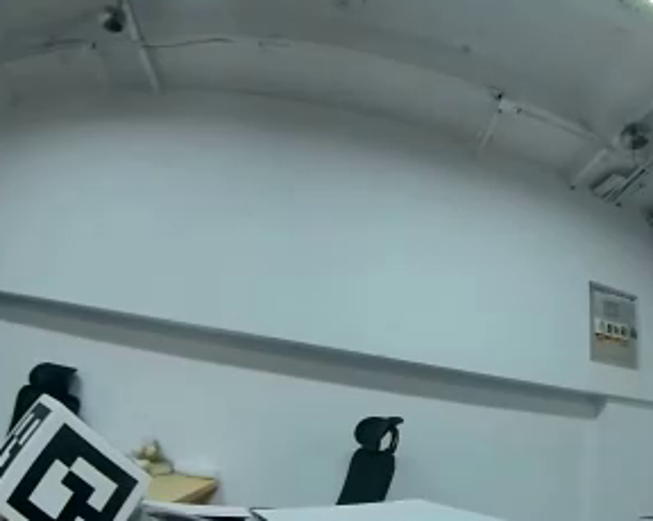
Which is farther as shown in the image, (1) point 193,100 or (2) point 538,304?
(1) point 193,100

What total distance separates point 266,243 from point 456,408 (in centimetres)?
136.1

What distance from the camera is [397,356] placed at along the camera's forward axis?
64.30 inches

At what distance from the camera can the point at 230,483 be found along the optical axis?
5.053 feet

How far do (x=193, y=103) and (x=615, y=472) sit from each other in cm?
367.4

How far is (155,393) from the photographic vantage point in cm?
175.0

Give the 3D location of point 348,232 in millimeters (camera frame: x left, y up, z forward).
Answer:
(-114, 156, 1934)

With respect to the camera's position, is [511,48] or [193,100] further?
[193,100]

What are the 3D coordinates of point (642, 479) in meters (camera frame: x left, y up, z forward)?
(-1.928, -1.310, 1.214)

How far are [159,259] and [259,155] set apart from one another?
2.682 ft

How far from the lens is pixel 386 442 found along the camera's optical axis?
144.5 cm

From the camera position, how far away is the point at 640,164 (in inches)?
67.55

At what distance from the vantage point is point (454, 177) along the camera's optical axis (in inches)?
82.37

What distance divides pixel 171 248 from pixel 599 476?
2835 millimetres

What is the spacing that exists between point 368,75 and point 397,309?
1447 millimetres

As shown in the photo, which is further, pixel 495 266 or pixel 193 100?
pixel 193 100

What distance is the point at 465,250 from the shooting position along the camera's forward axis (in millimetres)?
1872

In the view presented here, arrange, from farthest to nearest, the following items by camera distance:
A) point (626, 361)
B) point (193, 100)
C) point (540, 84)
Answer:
point (193, 100) → point (540, 84) → point (626, 361)

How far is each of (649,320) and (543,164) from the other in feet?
4.54

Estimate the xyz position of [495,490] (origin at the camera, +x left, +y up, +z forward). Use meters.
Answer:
(-0.854, -1.227, 1.391)

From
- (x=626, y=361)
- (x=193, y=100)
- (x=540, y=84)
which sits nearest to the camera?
(x=626, y=361)

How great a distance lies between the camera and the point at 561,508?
128.6 cm

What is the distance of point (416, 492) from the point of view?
4.705ft
